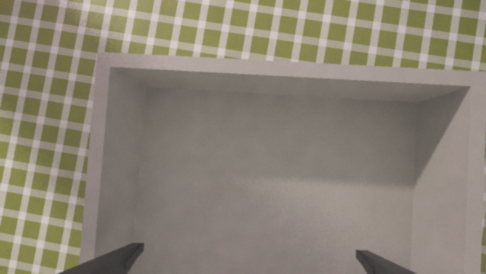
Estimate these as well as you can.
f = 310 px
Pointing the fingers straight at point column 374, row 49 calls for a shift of 81 mm to the right and 112 mm up.
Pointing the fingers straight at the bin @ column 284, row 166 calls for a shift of 22 mm to the right and 37 mm up.
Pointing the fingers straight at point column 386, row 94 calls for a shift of 79 mm to the right and 80 mm up.
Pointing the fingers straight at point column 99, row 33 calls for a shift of 102 mm to the left and 125 mm up.
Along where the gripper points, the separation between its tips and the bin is 43 mm.
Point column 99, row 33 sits 209 mm from the camera.
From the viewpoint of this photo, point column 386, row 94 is 177 mm away.
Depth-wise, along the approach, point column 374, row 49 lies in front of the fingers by 50 mm.
